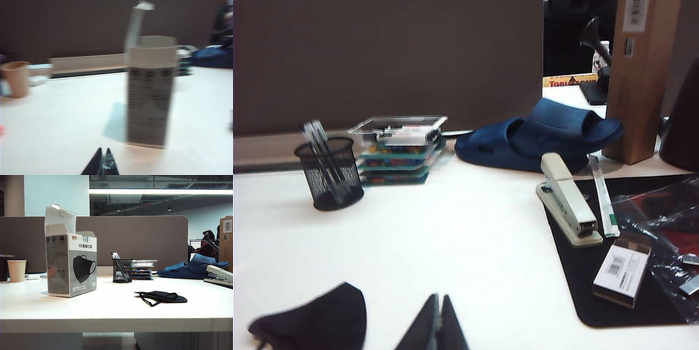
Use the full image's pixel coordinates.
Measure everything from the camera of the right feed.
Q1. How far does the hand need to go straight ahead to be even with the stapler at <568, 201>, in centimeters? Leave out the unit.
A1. 27.9

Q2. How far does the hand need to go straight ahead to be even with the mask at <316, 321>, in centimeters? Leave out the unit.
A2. 14.3

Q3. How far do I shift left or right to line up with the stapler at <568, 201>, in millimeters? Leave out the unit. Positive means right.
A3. 127

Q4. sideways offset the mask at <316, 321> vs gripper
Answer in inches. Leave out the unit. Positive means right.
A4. -5.8

